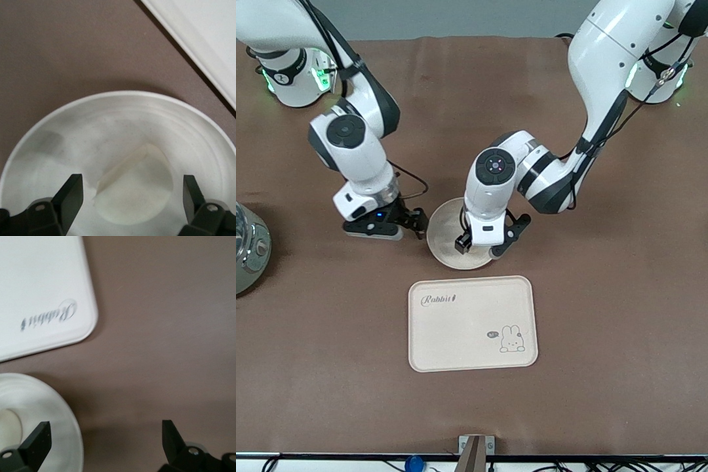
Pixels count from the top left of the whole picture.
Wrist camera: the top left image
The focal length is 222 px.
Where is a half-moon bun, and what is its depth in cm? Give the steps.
Pixel: (133, 192)
Edges: (104, 218), (168, 162)
Size in pixels = √((168 − 104)² + (218 − 162)²) = 85 px
Actual size ≈ 7.7 cm
Distance from the camera = focal length × actual size ÷ size in pixels = 222 × 7.7 ÷ 85 = 20.1 cm
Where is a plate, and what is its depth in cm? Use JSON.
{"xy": [35, 134], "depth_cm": 15.6}
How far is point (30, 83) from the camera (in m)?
0.17
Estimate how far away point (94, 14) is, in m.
0.16
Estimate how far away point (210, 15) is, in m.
0.17
